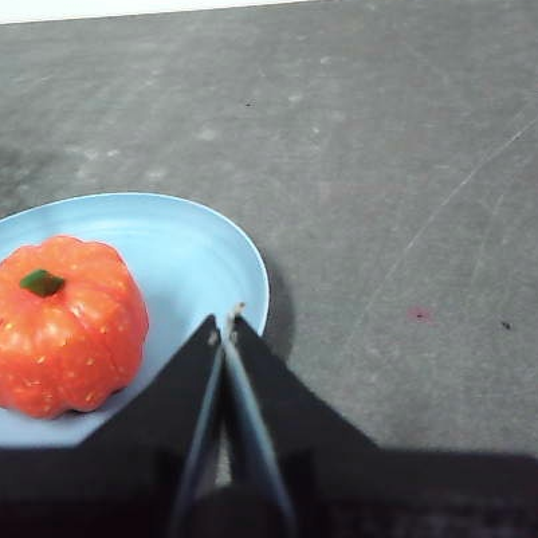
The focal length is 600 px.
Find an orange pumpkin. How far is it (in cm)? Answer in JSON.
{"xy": [54, 317], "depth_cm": 23.7}
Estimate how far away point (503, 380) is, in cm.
25.0
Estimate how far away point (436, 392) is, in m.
0.250
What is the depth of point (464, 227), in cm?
33.3
